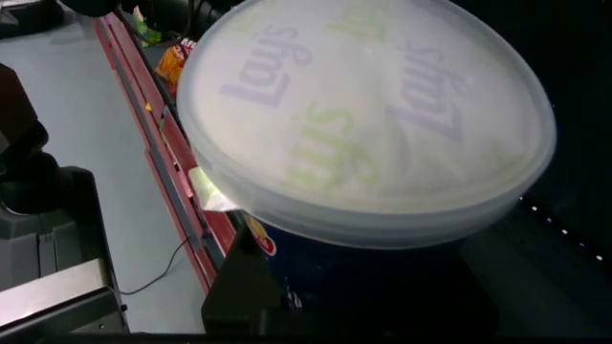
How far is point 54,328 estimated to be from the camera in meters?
0.412

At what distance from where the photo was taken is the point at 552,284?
36.8cm

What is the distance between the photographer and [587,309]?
0.346m

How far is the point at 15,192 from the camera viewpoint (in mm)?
469

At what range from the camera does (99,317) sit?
441 millimetres

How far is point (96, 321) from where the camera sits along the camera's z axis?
43.9 cm

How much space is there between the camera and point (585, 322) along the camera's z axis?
346mm

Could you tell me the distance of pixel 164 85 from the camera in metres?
0.529

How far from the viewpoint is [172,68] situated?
50.0 centimetres
